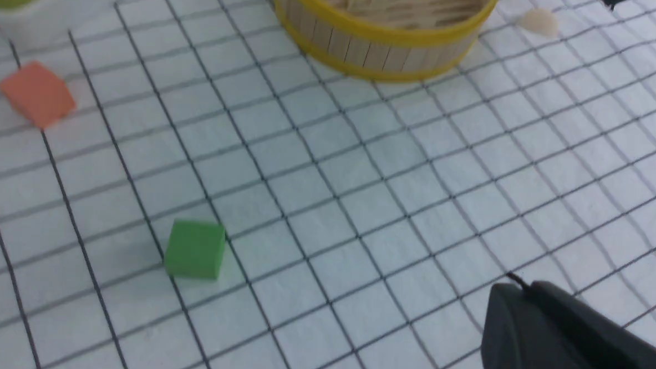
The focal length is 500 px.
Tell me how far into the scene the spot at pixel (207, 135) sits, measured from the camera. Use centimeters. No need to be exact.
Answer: 45 centimeters.
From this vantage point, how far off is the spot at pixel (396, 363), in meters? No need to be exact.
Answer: 0.38 meters.
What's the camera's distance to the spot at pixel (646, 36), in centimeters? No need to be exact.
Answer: 62 centimeters.
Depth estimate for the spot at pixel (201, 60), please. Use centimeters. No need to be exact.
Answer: 50 centimeters.
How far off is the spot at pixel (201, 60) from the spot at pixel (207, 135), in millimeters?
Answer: 90 millimeters.
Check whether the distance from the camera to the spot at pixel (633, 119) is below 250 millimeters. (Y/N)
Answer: N.
